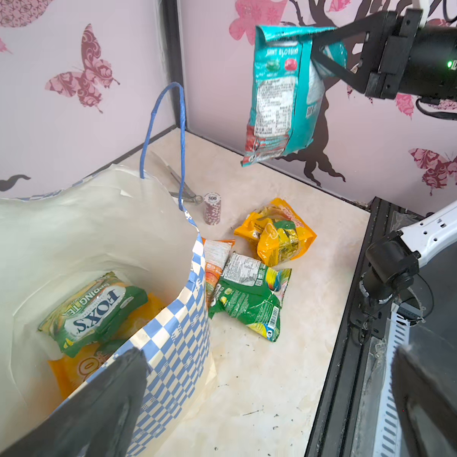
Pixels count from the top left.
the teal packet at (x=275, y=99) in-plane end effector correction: right 1 centimetre, up 7 centimetres
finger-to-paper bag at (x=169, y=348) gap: 17 centimetres
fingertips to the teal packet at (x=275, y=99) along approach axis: 26 centimetres
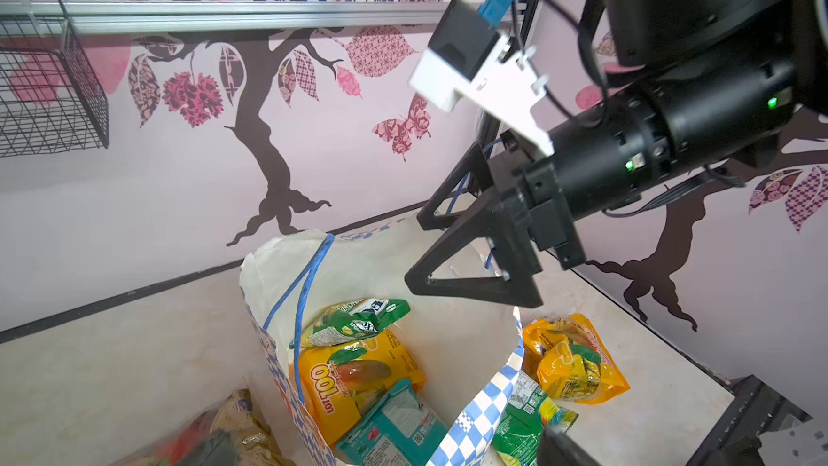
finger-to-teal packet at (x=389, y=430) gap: 39 centimetres
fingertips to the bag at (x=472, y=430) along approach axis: 10 centimetres
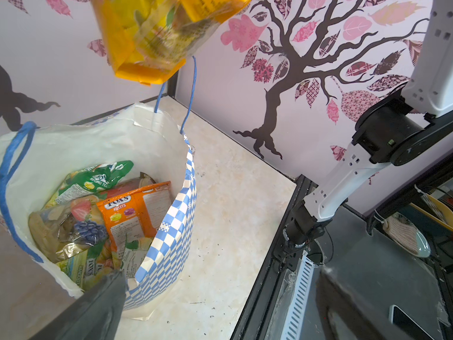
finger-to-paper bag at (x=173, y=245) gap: 17 centimetres
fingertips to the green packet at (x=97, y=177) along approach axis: 27 centimetres
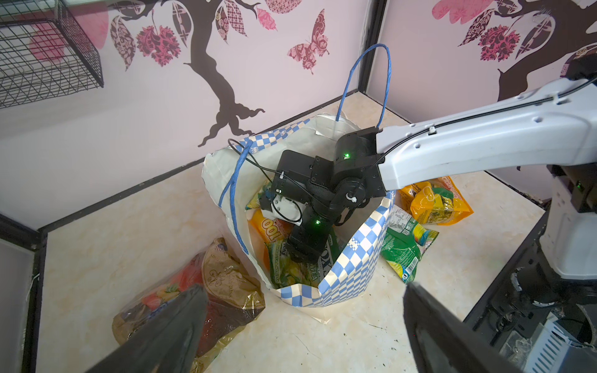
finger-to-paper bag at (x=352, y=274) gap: 16 centimetres
